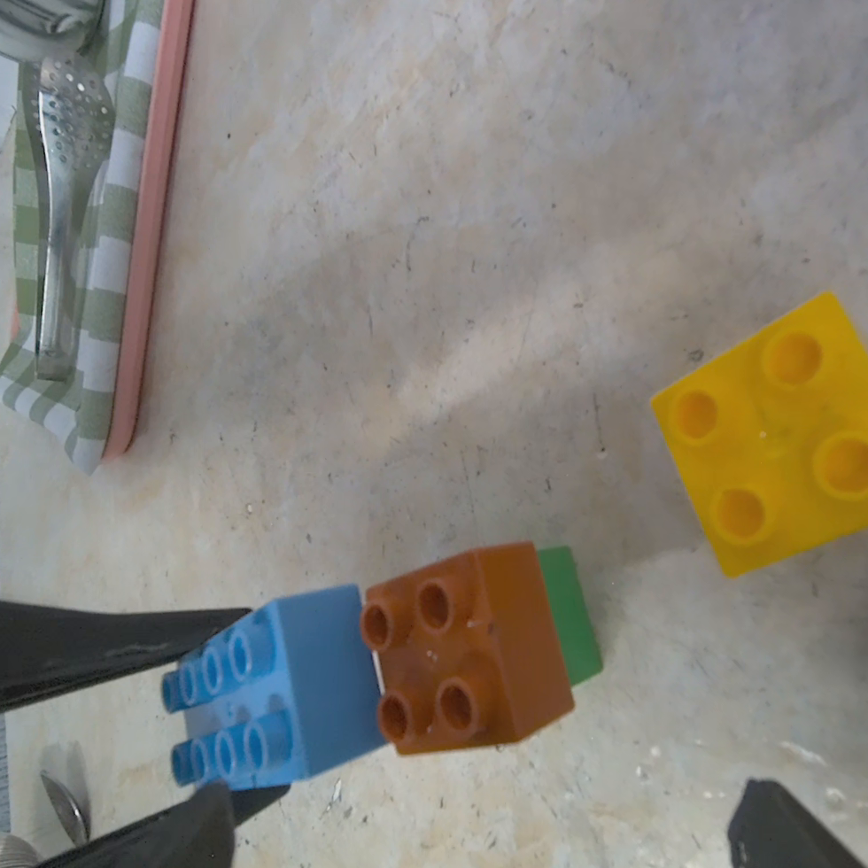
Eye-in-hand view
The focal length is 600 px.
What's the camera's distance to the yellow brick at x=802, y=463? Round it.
Estimated at 9 centimetres.
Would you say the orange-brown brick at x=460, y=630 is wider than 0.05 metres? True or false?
False.
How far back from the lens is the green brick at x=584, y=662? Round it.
Roughly 14 centimetres from the viewpoint.
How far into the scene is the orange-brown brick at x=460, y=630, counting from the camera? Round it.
10 centimetres, roughly.
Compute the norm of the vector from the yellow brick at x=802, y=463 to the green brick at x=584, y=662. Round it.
Looks like 8 centimetres.
